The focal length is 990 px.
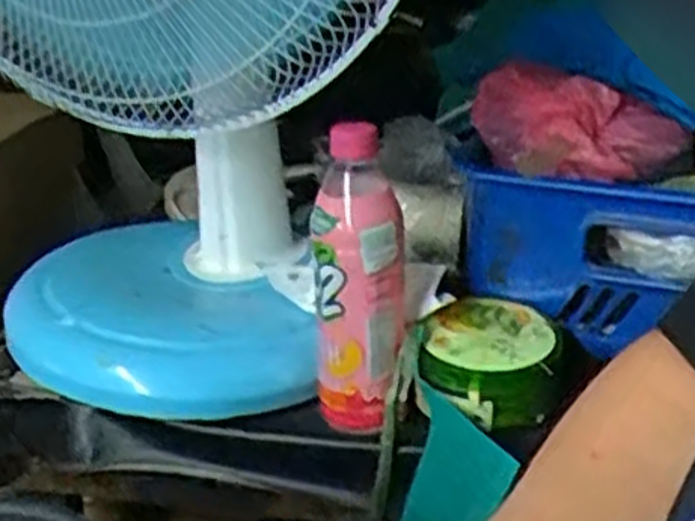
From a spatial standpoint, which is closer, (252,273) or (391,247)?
(391,247)

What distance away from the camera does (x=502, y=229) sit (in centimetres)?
73.3

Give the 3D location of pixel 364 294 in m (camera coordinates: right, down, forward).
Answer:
(0.011, 0.022, 0.633)

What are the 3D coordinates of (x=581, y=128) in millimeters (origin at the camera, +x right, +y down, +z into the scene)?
(167, -94, 712)

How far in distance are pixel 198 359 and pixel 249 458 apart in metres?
0.080

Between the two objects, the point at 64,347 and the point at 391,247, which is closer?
the point at 391,247

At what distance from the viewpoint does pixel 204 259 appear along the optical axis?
2.604ft

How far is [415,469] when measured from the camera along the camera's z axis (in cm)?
66.9

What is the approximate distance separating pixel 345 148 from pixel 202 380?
0.656ft

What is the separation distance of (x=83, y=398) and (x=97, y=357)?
0.033m

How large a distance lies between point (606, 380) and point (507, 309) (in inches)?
11.88

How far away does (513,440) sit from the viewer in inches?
26.33

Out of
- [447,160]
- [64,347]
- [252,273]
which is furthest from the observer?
[447,160]

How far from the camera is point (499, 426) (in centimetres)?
66.2

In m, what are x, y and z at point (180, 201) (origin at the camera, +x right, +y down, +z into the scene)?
(-0.168, -0.060, 0.990)

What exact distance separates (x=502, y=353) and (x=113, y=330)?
275mm

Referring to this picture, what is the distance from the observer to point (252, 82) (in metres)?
0.593

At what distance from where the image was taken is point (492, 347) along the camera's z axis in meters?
0.673

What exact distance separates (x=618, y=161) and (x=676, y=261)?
0.311 feet

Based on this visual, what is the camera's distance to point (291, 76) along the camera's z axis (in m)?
0.609

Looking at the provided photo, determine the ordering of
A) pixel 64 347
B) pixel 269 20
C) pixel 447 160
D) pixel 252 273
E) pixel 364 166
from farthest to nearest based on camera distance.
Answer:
1. pixel 447 160
2. pixel 252 273
3. pixel 64 347
4. pixel 364 166
5. pixel 269 20

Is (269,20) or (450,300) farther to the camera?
(450,300)

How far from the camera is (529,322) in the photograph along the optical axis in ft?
2.266
